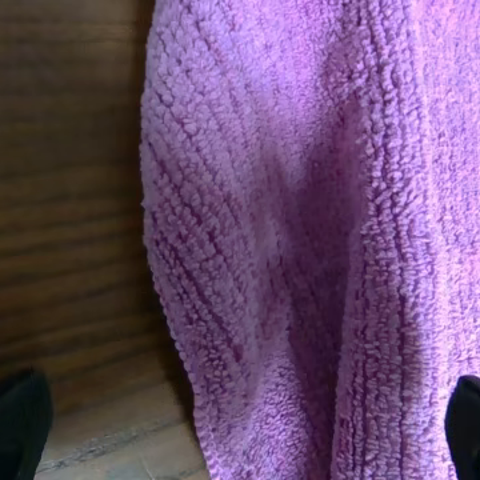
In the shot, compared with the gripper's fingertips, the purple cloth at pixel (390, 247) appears higher.
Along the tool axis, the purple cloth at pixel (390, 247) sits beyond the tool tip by 3.7 cm.
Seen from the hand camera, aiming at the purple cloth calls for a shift up.
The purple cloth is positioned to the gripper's right.
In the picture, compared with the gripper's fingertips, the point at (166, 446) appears lower.
